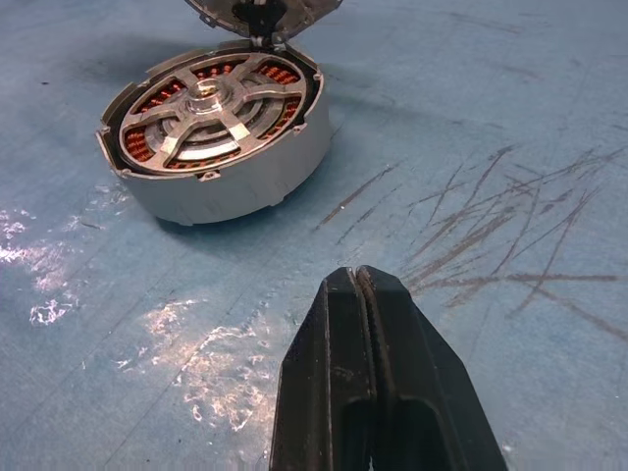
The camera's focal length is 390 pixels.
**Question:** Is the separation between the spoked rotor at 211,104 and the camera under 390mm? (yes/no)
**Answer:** Yes

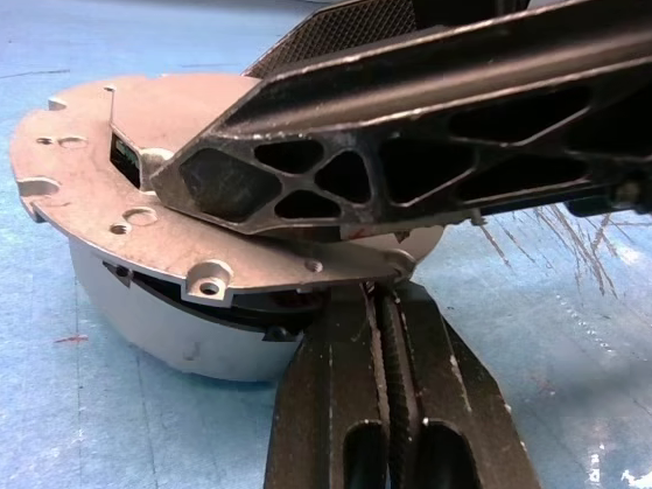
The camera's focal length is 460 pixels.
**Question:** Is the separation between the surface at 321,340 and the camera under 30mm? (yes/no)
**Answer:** No

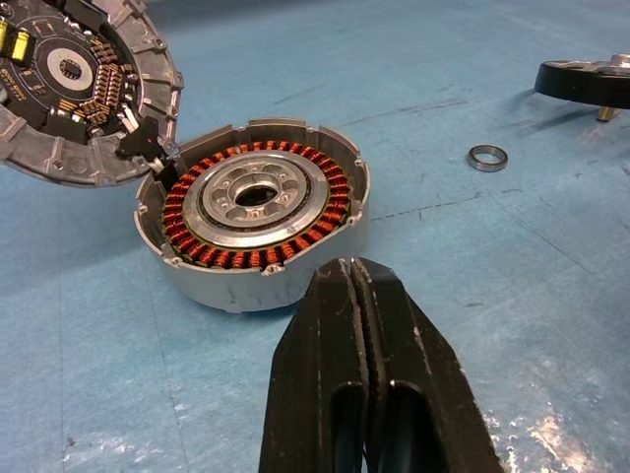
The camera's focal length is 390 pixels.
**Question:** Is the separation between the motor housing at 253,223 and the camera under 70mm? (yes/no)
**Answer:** No

